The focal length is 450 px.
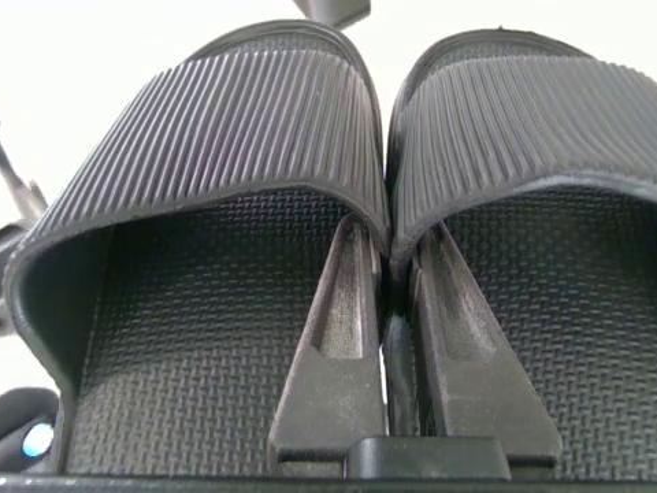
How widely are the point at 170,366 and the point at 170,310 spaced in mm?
15

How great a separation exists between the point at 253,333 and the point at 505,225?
72mm

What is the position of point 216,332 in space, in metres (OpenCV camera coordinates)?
(-0.028, 0.021, 0.114)

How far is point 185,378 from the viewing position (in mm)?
108

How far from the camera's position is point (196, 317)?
0.12m

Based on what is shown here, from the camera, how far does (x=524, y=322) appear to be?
10.5cm

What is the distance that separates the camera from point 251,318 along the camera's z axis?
116 millimetres

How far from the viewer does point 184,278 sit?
122mm

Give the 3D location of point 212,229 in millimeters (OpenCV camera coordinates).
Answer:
(-32, -5, 127)

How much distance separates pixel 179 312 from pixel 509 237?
0.09 meters

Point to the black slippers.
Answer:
(251, 178)

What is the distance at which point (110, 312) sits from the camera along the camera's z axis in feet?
0.39

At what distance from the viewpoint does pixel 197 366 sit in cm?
11.0

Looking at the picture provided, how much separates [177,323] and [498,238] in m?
0.09

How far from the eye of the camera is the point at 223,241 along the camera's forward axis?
125 mm
